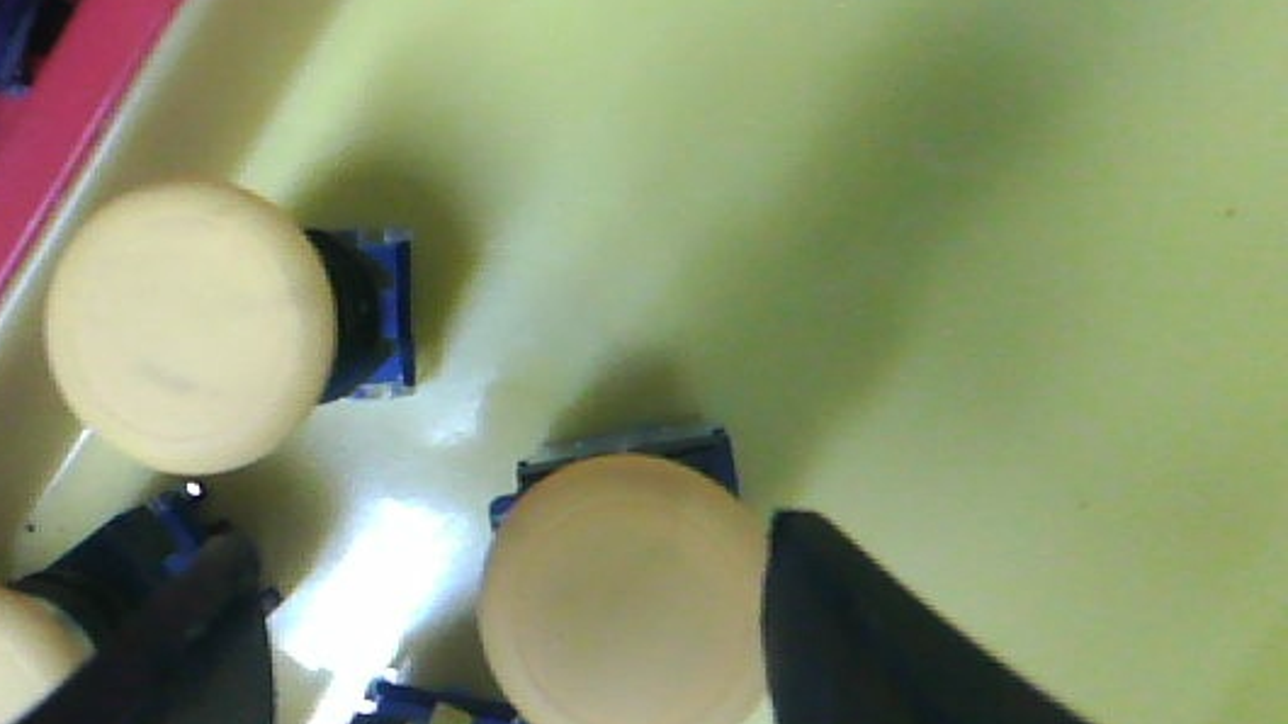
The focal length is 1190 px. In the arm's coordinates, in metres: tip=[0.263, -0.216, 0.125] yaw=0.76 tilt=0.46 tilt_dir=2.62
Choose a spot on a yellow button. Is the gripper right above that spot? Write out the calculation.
Yellow button: at (620, 596)
Going straight down, the gripper lands at: (573, 560)
Gap right in the picture ≈ 0.006 m
Gap up in the picture ≈ -0.004 m
Picture right, in the arm's axes = (cos(yaw), sin(yaw)) = (cos(0.76), sin(0.76)) = (0.725, 0.689)
Picture up, in the arm's axes = (-sin(yaw), cos(yaw)) = (-0.689, 0.725)
Move = gap right * picture right + gap up * picture up = 0.006 * (0.725, 0.689) + (-0.004) * (-0.689, 0.725) = (0.007, 0.001) m
Goal = tip + move = (0.263, -0.216) + (0.007, 0.001) = (0.270, -0.215) m
Length of the move = sqrt(0.007^2 + 0.001^2) = 0.007 m
Lined up (within 0.02 m)? 0.007 < 0.02, so yes
